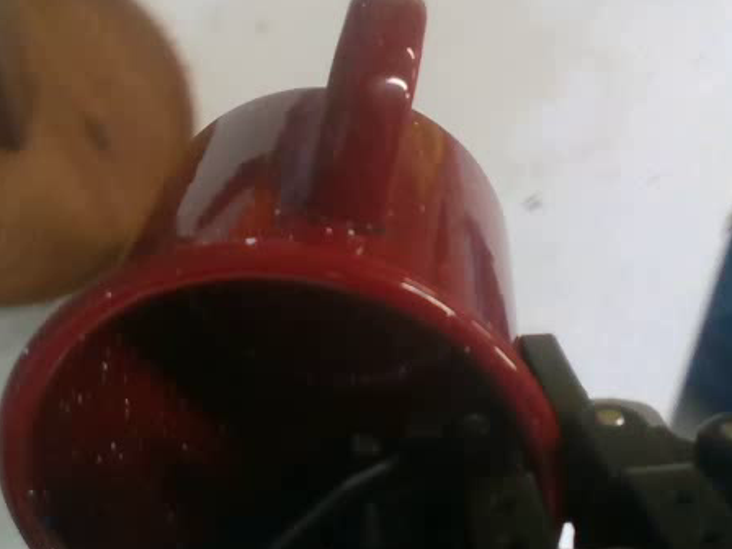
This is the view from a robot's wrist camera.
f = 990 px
In this picture, how far from the camera is the red mug at x=350, y=214? (Unit: mm)
Answer:
about 142 mm
Compute the depth of pixel x=543, y=97 in camera coordinates. (Unit: mm)
Answer:
about 443 mm
I want to know how far pixel x=654, y=214 is from the camera. (Unit: mm)
Answer:
about 440 mm
Who's farther from the camera here, pixel x=348, y=517 or pixel x=616, y=239?
Answer:
pixel x=616, y=239
What's nearer the camera in this picture, pixel x=587, y=234 or pixel x=250, y=458?
Answer:
pixel x=250, y=458
distance from the red mug at x=350, y=214 to pixel x=348, y=517? (Unit: mm)
Answer:
about 42 mm
